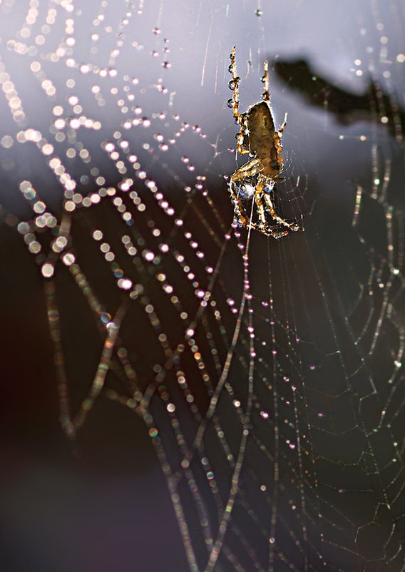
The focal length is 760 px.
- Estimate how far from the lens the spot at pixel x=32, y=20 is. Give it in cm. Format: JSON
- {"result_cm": 7.8}
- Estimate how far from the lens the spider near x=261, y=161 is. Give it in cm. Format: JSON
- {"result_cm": 9.4}
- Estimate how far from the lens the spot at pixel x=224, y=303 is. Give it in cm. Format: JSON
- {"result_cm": 13.0}
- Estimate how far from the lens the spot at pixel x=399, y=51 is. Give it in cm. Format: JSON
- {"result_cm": 10.7}
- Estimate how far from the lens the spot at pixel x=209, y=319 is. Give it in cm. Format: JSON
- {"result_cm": 13.4}
